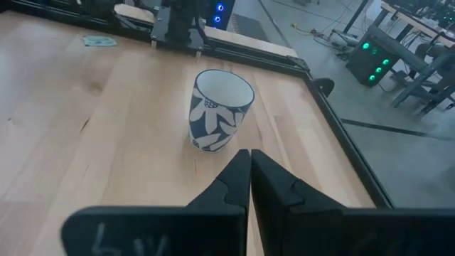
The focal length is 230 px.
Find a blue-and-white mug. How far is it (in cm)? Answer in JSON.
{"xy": [223, 92], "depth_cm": 34.8}
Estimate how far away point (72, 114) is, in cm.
34.2
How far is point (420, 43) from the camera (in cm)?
322.3
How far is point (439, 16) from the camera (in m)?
3.18
